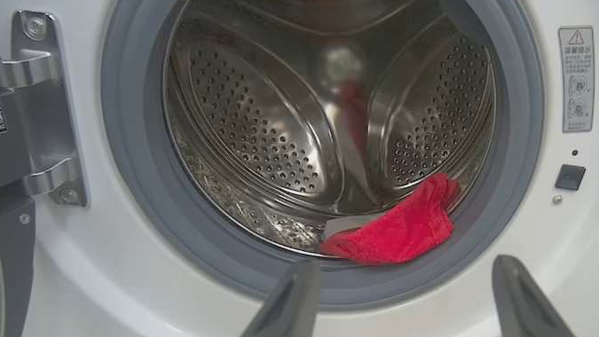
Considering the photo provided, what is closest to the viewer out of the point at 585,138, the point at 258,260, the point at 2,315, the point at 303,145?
the point at 2,315

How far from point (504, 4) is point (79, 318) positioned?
16.50 inches

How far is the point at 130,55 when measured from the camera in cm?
32.1

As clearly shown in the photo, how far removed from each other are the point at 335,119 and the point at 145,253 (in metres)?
0.365

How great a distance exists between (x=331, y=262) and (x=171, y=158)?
176 mm

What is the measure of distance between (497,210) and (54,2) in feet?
1.134

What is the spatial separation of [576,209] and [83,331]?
0.439 metres

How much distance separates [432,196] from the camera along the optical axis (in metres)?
0.419

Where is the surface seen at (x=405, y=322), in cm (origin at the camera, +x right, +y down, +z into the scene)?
(10.1, 14.9, 39.8)

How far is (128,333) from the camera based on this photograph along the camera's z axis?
1.329ft

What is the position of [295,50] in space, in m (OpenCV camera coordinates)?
(-0.002, -0.164, 0.633)

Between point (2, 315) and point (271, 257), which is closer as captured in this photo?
point (2, 315)

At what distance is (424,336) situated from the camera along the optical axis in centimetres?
40.1

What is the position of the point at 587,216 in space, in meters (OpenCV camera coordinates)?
(0.246, 0.041, 0.327)

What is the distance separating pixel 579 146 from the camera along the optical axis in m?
0.309

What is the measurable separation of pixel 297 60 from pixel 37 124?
37.6 cm

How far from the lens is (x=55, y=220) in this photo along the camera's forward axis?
37.9 centimetres

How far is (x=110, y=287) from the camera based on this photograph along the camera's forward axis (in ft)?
1.321

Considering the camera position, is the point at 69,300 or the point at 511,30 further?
the point at 69,300

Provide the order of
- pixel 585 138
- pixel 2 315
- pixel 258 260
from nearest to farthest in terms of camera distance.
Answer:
pixel 2 315 < pixel 585 138 < pixel 258 260

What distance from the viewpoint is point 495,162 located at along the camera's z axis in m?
0.340

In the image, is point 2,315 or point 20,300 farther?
point 20,300

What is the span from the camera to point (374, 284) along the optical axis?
386mm
